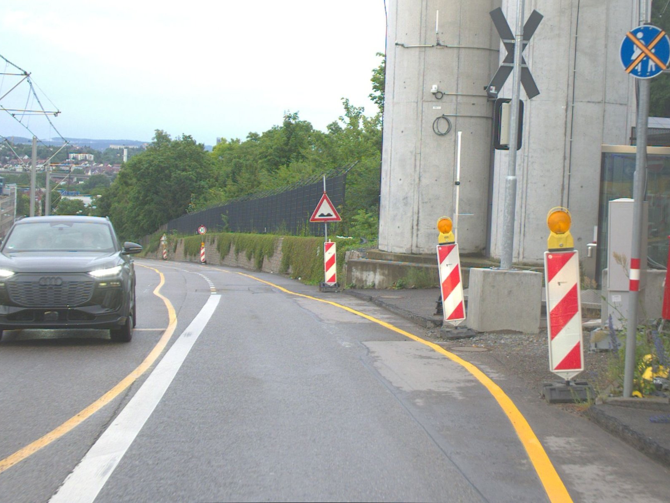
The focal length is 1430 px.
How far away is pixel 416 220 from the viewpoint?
35.9 meters

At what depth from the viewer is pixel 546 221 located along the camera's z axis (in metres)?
32.9

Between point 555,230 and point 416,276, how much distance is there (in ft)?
12.6

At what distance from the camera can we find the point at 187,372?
47.5 feet

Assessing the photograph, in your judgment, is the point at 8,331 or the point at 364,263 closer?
the point at 8,331

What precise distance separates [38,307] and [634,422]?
31.0ft

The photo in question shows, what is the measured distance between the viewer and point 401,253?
36173 mm

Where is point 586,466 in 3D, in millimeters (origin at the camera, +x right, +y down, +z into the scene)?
(1605, 1361, 9195)

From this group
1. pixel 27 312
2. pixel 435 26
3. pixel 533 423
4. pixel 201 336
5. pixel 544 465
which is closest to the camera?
pixel 544 465

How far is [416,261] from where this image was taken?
3469cm

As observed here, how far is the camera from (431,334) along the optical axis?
1988 centimetres

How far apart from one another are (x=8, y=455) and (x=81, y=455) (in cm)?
48

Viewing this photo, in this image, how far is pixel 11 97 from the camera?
50.0 m

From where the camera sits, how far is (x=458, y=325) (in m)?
21.5

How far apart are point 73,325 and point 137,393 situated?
5337mm

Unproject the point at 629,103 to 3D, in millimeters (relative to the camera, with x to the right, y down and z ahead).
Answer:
(6720, -3353, 32896)

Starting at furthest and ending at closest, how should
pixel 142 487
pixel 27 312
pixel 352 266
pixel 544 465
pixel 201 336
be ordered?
pixel 352 266, pixel 201 336, pixel 27 312, pixel 544 465, pixel 142 487

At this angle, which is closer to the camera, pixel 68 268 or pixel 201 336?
pixel 68 268

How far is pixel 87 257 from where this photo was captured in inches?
715

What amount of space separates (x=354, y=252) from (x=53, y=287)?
23.5m

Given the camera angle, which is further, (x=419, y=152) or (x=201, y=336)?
(x=419, y=152)

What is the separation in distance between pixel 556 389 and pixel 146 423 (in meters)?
3.72

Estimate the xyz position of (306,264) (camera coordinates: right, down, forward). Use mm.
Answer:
(-1090, 491, 54385)
